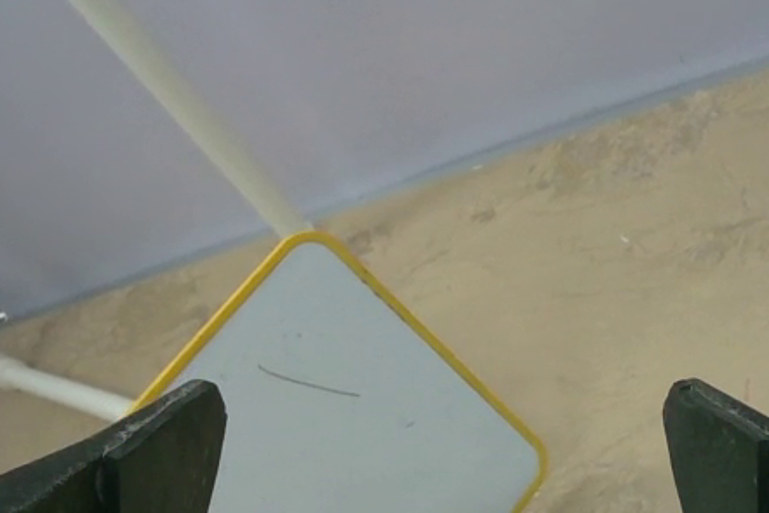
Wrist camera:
In the pointing direction, the distance still to close between the jaws and the whiteboard at pixel column 385, row 465 is 14 centimeters.
Measured sideways from the fingers, the position of the whiteboard at pixel column 385, row 465 is 3 centimeters to the left.
